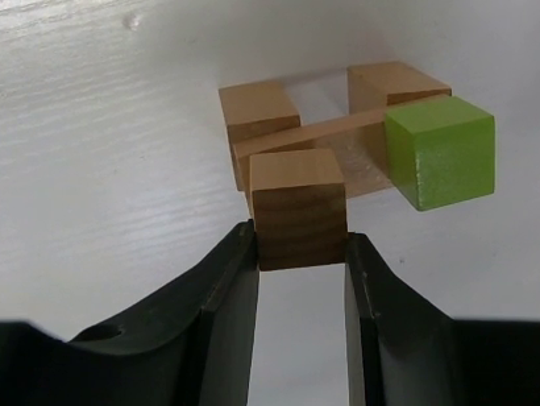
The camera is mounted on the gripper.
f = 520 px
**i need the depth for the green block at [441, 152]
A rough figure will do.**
About 145 mm from the camera.

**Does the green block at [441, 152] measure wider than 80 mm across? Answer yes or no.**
No

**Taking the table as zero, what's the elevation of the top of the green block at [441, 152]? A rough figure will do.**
Its top is 88 mm up.

